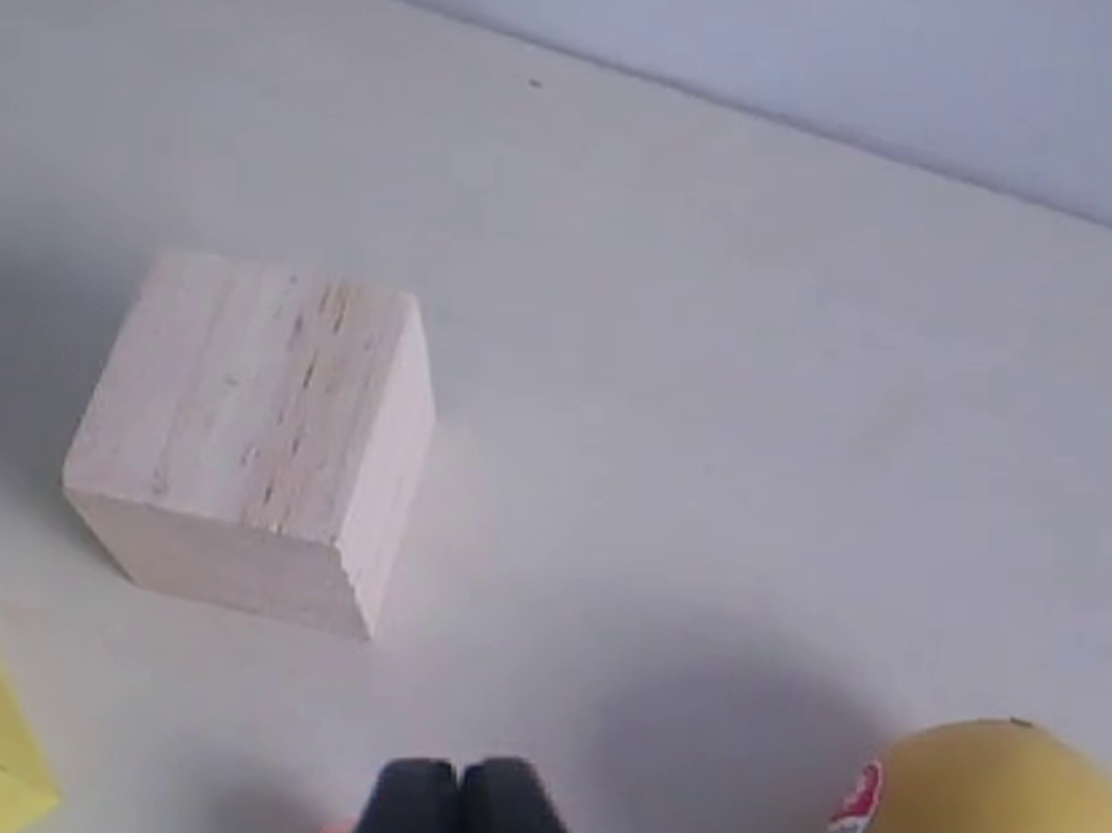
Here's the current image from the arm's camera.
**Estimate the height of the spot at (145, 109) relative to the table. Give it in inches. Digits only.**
0.0

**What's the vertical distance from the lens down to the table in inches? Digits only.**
11.8

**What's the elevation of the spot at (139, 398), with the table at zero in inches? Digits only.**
2.4

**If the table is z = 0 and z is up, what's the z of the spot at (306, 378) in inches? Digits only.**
2.4

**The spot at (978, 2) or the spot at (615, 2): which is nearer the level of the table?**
spot at (615, 2)

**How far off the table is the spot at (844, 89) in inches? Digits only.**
0.6

